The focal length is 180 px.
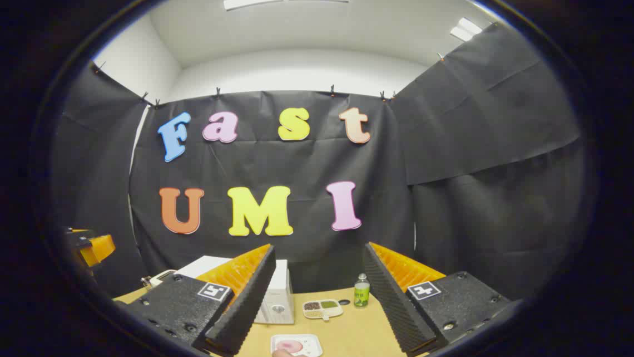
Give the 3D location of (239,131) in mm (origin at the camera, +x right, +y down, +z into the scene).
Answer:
(-441, -305, 911)

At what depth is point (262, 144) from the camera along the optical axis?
91.6 cm

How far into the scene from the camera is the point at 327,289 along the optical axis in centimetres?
78.8

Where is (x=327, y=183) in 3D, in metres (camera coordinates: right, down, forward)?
(0.056, 0.030, 0.919)

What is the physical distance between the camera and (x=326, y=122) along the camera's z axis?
0.99 metres

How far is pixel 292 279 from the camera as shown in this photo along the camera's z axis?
780 millimetres

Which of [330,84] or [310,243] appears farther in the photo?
[330,84]

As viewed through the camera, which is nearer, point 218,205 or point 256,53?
point 218,205

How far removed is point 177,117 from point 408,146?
1.44 metres

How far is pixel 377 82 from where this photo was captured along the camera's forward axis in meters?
1.33

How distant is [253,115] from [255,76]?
497 millimetres

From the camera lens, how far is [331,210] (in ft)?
2.90

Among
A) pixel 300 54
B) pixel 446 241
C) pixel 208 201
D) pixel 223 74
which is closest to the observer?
pixel 446 241

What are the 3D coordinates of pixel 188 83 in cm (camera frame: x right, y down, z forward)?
(-106.5, -89.5, 97.0)

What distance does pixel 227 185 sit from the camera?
84.8cm

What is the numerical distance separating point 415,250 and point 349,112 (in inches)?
40.26

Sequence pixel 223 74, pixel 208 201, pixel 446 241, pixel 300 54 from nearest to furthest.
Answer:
1. pixel 446 241
2. pixel 208 201
3. pixel 223 74
4. pixel 300 54

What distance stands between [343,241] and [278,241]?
13.13 inches

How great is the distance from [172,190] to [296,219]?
0.74 meters

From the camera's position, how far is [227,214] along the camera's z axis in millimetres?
820

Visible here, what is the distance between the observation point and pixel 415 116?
2.857 ft

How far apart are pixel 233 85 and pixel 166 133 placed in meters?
0.63
